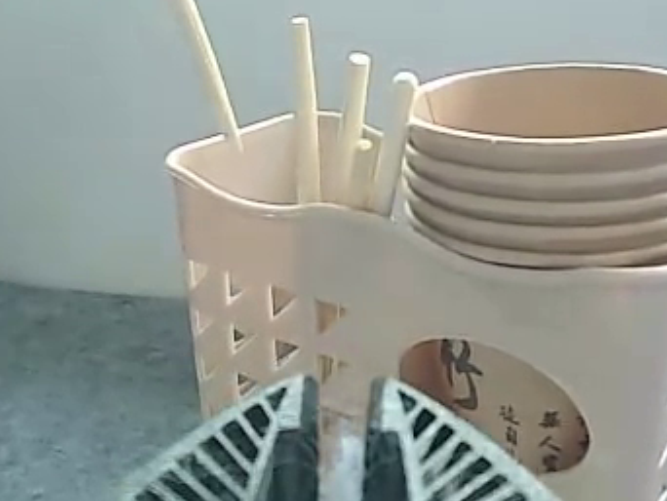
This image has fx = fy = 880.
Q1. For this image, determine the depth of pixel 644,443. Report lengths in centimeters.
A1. 18.9

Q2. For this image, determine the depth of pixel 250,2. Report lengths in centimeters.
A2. 46.3

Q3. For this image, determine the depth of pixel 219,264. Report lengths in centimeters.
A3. 24.3

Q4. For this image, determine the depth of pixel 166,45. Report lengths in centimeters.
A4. 48.5

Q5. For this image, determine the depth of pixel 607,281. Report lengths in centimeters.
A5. 17.4

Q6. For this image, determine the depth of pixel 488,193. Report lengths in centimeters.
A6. 17.9

